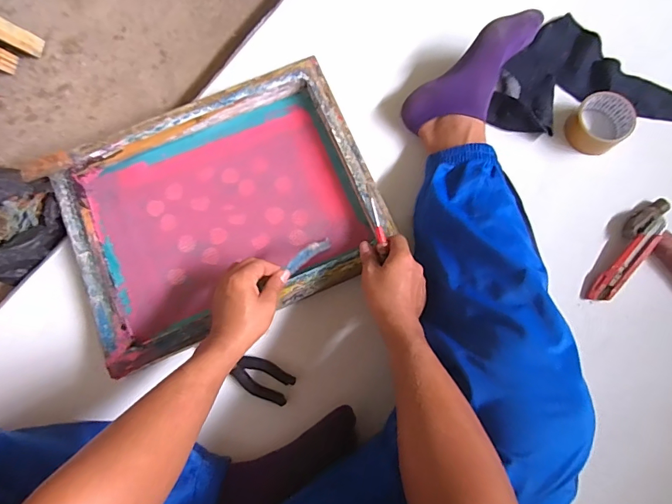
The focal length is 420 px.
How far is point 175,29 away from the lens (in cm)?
79.8

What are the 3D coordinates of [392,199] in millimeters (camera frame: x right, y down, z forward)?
(87, -81, 641)

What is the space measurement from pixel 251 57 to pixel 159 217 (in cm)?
32.2

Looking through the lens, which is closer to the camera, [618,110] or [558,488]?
[558,488]

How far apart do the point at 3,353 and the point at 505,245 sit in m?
0.74

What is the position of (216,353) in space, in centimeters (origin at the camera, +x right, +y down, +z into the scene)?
(-14.2, 12.0, 49.3)

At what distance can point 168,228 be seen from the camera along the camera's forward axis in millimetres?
659

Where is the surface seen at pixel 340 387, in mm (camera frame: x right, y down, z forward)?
(6, 199, 607)

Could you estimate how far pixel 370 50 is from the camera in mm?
712

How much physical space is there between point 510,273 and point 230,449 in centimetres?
44.6

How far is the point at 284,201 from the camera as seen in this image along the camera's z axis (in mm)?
665

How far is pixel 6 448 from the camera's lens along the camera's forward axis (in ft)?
1.61

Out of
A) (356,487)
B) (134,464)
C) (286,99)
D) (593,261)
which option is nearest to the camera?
(134,464)

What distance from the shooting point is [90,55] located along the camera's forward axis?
801 millimetres

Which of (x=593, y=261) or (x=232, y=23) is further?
(x=232, y=23)

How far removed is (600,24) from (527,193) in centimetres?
33.7

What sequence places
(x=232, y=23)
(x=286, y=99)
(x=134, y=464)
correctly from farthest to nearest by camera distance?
(x=232, y=23) → (x=286, y=99) → (x=134, y=464)

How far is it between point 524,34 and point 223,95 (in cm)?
45.7

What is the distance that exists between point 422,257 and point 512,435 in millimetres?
248

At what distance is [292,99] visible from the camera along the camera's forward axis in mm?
695

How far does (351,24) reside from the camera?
72.3 cm

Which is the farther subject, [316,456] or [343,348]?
[343,348]

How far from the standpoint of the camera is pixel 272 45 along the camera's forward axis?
2.373 feet
